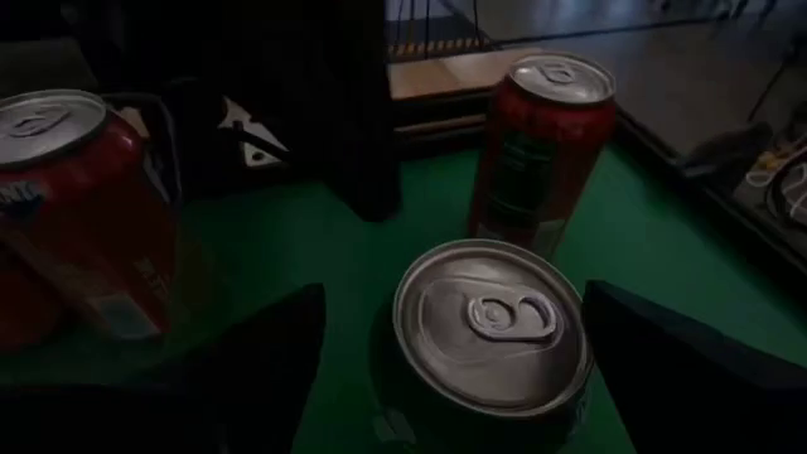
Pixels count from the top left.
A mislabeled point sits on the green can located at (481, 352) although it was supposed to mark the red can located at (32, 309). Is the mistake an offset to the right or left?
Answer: right
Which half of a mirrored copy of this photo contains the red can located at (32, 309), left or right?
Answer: right
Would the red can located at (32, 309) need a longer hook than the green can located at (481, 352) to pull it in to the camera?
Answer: yes
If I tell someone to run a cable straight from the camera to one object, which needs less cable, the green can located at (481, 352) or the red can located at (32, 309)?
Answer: the green can
